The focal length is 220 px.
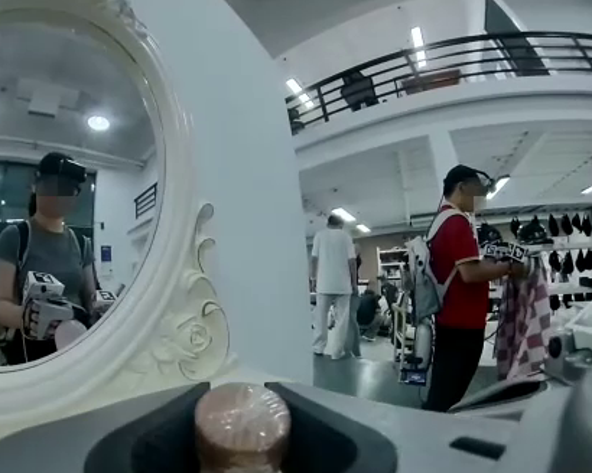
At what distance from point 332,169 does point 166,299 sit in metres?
3.109

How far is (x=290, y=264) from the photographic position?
2.226ft

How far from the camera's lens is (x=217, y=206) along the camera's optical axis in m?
0.415

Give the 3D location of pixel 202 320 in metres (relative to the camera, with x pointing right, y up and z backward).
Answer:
(-0.148, -0.137, -0.312)

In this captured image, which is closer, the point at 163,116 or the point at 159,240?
the point at 159,240

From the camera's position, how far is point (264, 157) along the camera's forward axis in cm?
64.1

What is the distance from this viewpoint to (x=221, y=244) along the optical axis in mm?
409

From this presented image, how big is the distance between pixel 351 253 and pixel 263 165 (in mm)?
2240

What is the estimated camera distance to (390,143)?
2496 millimetres

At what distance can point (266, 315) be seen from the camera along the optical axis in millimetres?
513

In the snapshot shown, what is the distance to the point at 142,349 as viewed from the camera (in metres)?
0.211

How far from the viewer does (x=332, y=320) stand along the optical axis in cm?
267.0

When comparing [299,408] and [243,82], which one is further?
[243,82]

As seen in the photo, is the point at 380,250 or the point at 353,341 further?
the point at 380,250

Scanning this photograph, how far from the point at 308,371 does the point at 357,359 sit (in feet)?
7.720

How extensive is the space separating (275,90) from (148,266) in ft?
2.924

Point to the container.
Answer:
(243, 437)

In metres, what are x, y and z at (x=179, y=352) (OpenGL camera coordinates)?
(-0.164, -0.169, -0.255)
